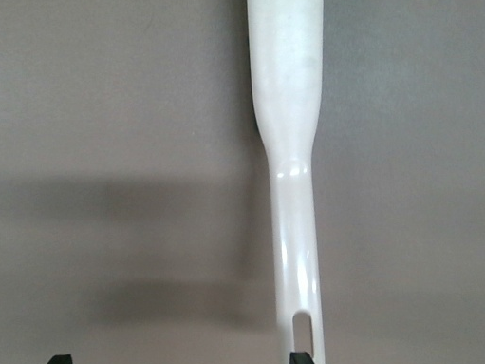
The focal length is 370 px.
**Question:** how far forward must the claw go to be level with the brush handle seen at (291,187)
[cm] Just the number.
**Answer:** 4.5

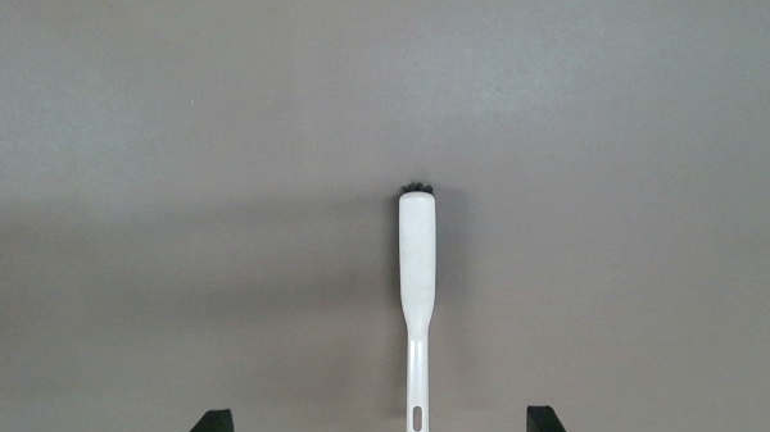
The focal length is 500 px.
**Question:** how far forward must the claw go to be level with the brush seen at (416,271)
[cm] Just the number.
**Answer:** 37.6

